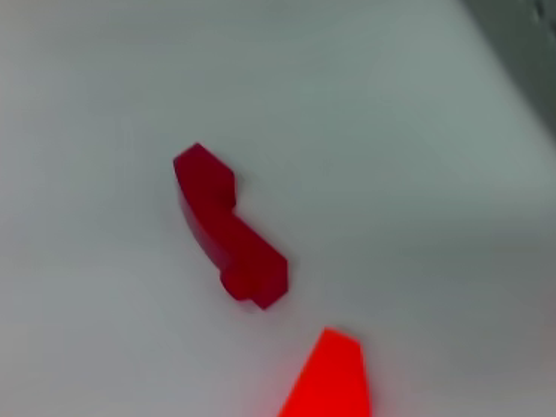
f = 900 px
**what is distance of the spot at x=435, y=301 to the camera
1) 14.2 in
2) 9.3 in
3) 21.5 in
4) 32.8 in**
2)

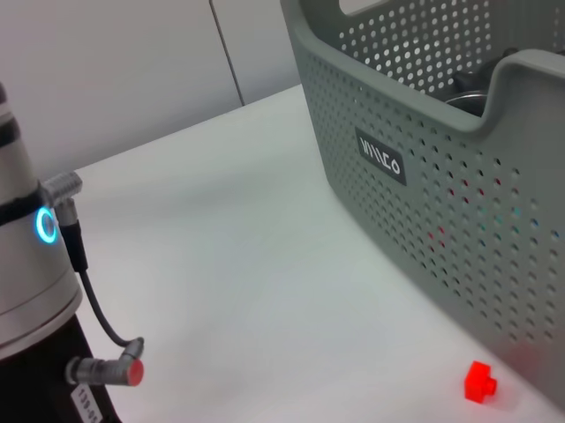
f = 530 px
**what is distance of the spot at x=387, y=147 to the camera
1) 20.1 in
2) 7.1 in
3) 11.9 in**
3)

